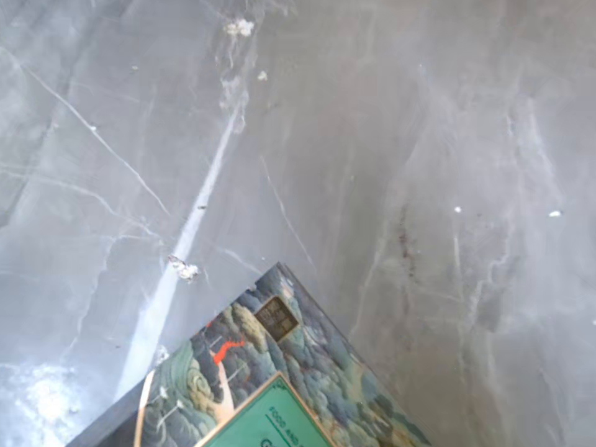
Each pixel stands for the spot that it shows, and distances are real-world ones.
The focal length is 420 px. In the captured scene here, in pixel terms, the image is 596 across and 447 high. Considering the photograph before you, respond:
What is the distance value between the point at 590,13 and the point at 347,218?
0.397ft

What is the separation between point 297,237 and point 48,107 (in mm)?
89

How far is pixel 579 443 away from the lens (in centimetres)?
12.0

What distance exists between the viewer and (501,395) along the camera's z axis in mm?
121

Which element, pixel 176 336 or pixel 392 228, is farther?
pixel 392 228

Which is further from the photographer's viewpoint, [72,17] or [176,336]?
[72,17]

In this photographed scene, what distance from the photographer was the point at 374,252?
13.0 centimetres

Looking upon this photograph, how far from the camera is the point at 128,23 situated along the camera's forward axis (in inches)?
5.74

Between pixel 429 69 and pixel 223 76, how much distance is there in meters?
0.07

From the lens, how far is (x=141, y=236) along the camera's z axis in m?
0.12

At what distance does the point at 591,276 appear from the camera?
13.9 cm

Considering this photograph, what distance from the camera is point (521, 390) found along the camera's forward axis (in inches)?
4.82

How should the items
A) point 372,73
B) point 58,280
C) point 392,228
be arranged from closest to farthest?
point 58,280
point 392,228
point 372,73

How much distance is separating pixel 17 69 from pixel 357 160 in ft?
0.38

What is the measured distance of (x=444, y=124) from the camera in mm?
151

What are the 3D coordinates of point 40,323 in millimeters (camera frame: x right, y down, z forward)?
(-72, 26, 105)

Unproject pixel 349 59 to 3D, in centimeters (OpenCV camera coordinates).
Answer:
(1.6, -5.1, 15.5)

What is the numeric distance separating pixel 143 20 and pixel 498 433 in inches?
6.42

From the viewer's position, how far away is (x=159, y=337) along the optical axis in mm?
109

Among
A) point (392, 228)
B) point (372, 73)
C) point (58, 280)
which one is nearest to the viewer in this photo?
point (58, 280)

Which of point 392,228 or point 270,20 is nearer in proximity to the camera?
point 392,228

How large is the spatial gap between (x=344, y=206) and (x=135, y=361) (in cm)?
7.5

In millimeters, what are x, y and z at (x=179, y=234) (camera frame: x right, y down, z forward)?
(-36, 3, 121)
